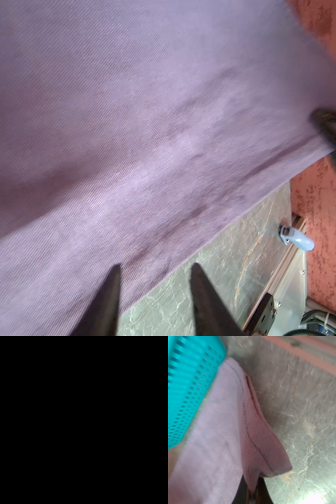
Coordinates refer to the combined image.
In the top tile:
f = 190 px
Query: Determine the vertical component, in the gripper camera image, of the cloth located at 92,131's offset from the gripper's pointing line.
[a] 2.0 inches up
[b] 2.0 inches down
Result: a
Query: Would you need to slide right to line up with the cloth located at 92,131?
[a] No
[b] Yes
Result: a
